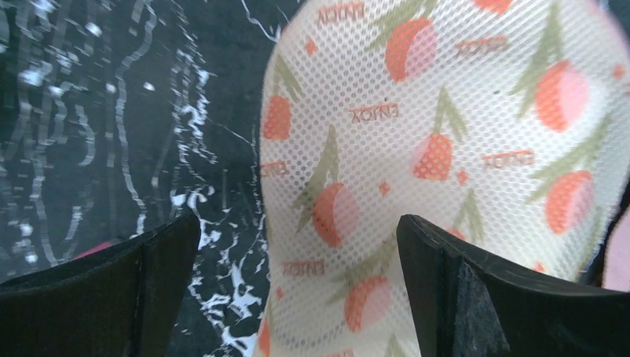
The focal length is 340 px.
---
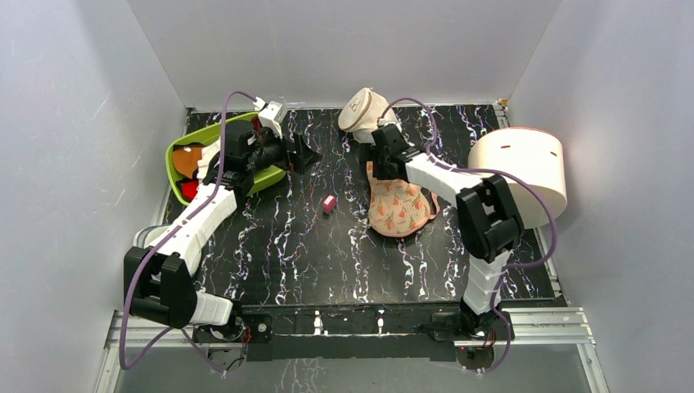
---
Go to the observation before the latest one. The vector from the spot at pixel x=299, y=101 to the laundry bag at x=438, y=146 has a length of 70 millimeters.
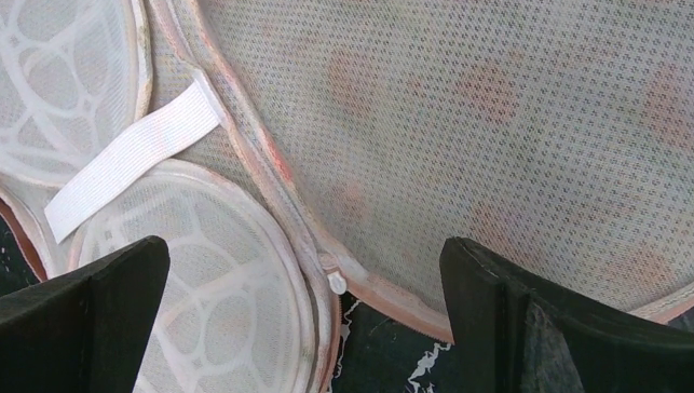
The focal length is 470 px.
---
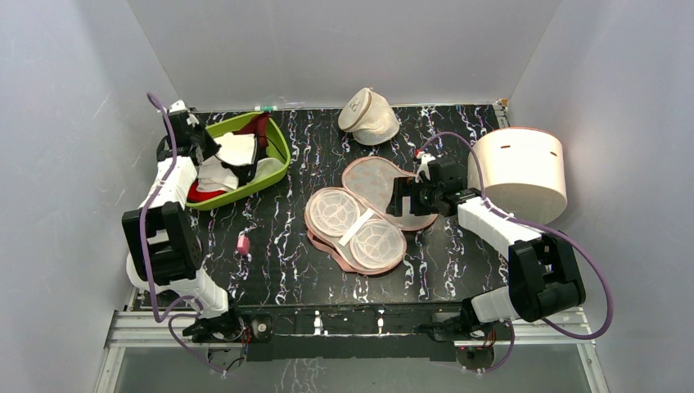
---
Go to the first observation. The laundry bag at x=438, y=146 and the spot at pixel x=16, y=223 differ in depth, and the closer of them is the laundry bag at x=438, y=146.
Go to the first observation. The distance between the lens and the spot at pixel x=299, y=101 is 169 millimeters.
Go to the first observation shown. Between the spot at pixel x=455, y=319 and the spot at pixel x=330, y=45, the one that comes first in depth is the spot at pixel x=455, y=319.
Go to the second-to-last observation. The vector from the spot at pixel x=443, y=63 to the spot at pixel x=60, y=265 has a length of 235 millimeters.
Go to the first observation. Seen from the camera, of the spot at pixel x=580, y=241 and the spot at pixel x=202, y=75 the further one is the spot at pixel x=202, y=75.
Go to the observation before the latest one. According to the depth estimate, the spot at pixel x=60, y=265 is 261 millimeters from the camera.
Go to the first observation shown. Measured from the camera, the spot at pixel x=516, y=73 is 156 millimeters away.
